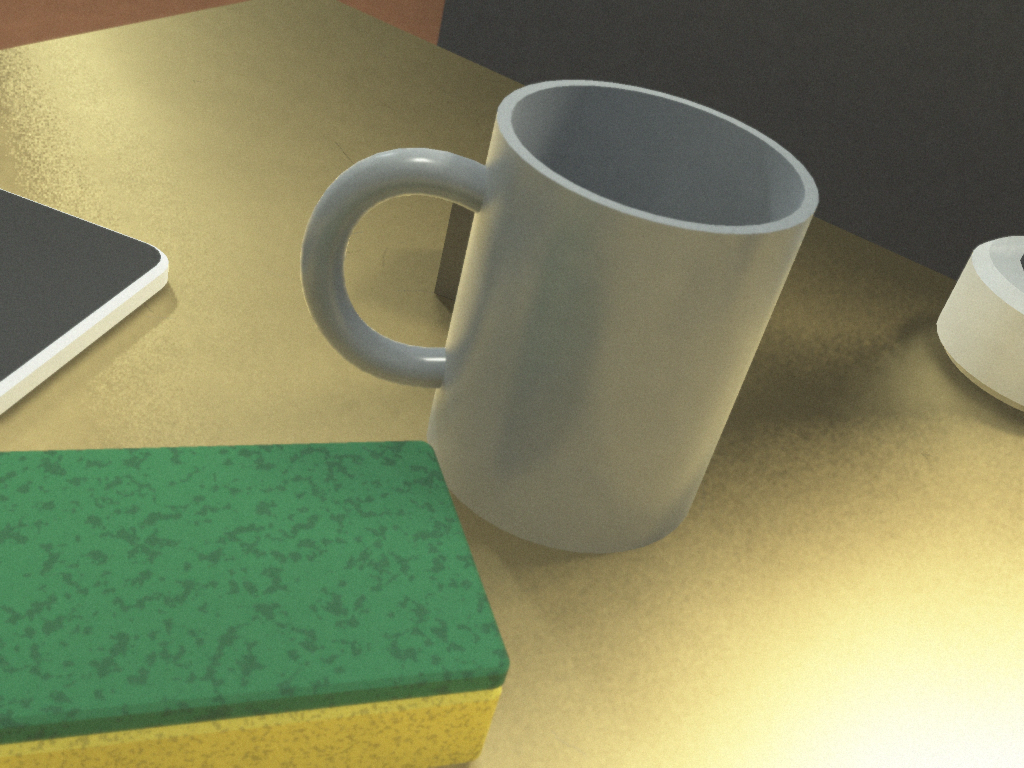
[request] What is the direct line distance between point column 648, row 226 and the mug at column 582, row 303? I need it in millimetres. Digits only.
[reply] 22
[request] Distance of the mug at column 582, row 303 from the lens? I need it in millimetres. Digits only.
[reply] 223
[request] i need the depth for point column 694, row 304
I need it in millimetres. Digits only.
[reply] 221
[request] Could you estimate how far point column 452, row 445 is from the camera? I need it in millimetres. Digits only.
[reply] 262
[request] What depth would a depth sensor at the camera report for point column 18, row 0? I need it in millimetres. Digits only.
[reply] 2391
